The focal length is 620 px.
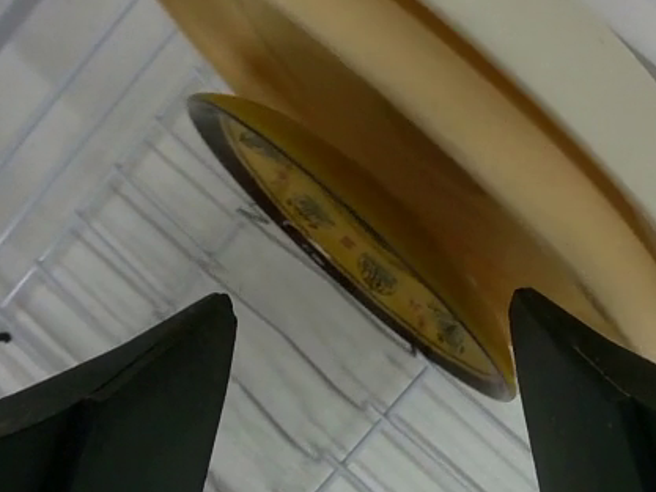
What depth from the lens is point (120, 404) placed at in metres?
0.092

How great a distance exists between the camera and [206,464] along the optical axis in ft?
0.421

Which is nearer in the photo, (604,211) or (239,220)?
(604,211)

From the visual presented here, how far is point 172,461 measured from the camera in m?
0.112

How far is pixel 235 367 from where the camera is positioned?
314mm

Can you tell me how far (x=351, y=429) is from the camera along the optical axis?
304 millimetres

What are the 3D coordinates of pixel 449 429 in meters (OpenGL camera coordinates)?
(0.057, -0.086, -0.292)

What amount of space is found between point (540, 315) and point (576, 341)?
0.017 meters

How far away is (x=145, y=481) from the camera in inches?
3.97

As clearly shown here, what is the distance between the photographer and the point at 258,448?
312 millimetres

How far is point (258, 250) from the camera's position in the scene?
311mm

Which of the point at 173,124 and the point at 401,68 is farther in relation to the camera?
the point at 173,124

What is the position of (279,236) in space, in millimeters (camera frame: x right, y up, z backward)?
(-23, 5, -294)

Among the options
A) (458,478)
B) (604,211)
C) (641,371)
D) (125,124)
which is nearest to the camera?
(641,371)

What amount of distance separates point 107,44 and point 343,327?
0.621 feet

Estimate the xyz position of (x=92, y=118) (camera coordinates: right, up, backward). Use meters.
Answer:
(-0.121, 0.066, -0.331)

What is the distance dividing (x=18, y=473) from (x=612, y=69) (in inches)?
4.15

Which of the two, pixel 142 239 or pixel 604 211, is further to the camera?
pixel 142 239

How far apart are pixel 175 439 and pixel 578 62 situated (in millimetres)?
96

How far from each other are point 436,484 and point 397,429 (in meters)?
0.032

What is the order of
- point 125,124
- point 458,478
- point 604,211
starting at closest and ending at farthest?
point 604,211 < point 458,478 < point 125,124

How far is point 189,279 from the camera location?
1.039 feet

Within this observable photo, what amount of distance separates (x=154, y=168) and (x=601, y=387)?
276mm
